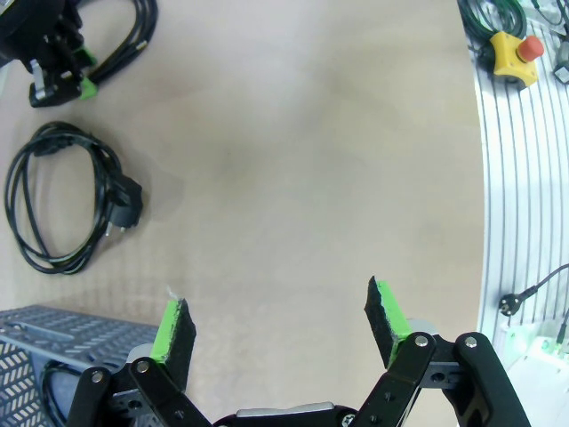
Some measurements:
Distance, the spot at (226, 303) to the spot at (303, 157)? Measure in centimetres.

15.1

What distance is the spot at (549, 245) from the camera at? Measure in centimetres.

41.8

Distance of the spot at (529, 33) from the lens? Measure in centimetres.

42.2

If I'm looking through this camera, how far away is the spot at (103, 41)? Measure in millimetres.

294

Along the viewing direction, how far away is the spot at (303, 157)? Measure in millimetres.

287

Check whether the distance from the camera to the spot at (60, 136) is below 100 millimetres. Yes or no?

no

